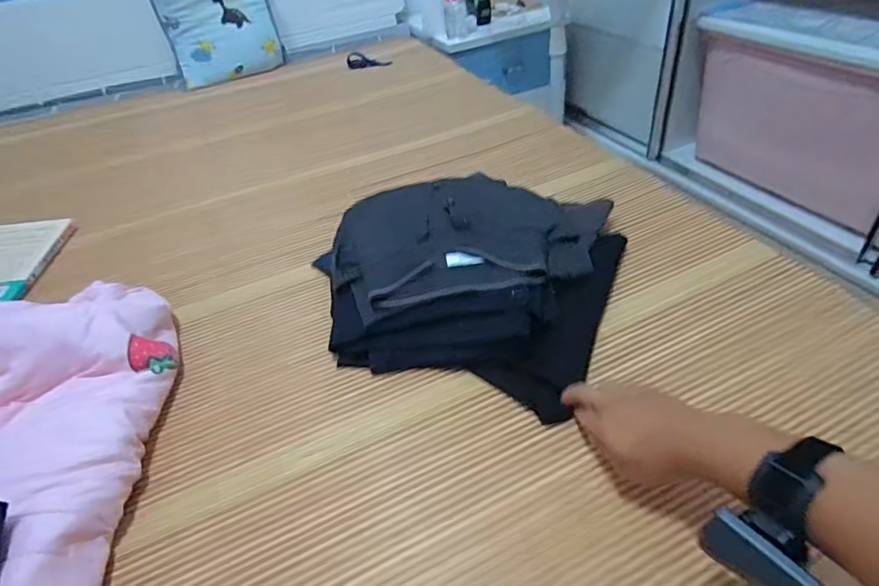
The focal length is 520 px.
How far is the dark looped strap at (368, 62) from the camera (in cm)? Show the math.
Opposite edges: (345, 62), (392, 62)
Real size ≈ 13.1 cm
Apparent size = 392 − 345 = 47 px
Distance = focal length × real size / apparent size = 520 × 13.1 / 47 = 144.9 cm
